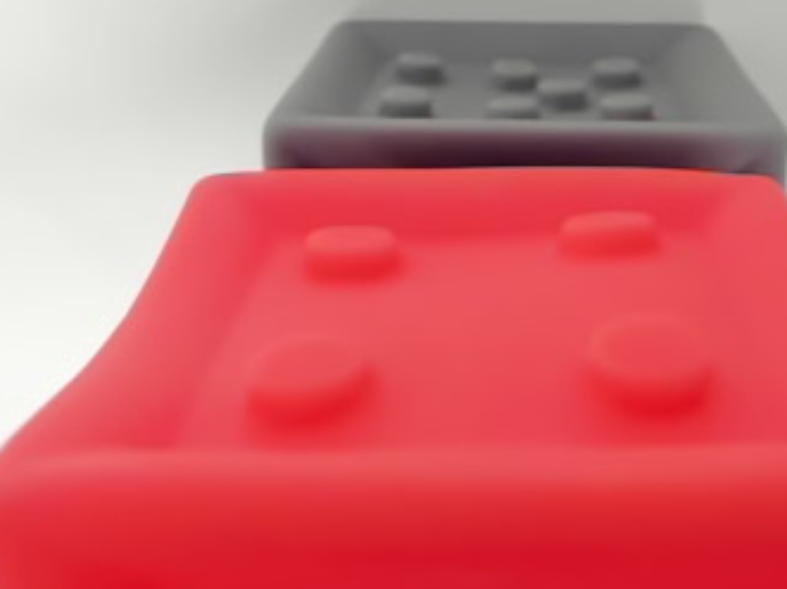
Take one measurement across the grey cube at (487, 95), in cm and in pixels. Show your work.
Real size ≈ 5.2 cm
Edges: (289, 92), (765, 101)
Apparent size = sqrt((765 - 289)^2 + (101 - 92)^2) = 476 px
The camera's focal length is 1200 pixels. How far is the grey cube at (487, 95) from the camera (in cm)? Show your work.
Depth = focal length * real size / apparent size = 1200 * 5.2 / 476 = 13.1 cm
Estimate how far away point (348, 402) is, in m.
0.072
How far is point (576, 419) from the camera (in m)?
0.071
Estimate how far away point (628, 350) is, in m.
0.074
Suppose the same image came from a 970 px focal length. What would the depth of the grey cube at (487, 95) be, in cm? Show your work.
Depth = focal length * real size / apparent size = 970 * 5.2 / 476 = 10.6 cm
